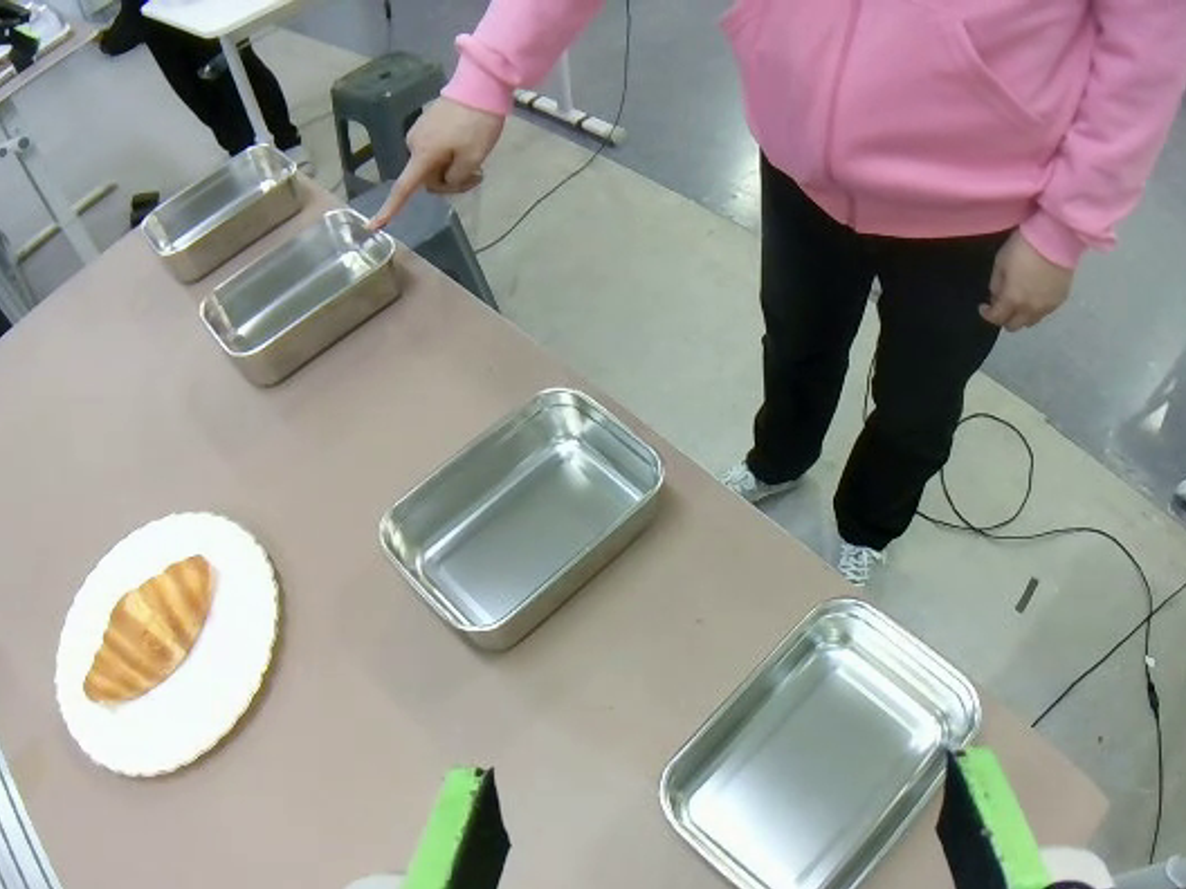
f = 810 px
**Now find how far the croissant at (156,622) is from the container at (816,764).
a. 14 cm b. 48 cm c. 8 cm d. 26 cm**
b.

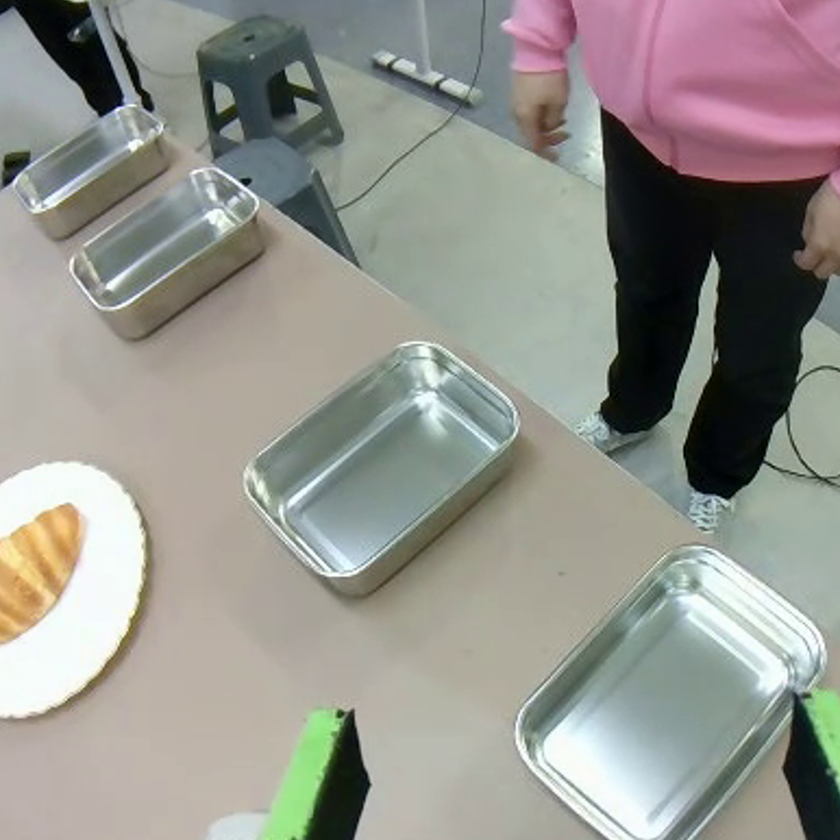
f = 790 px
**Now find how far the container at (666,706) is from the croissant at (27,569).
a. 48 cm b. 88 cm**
a.

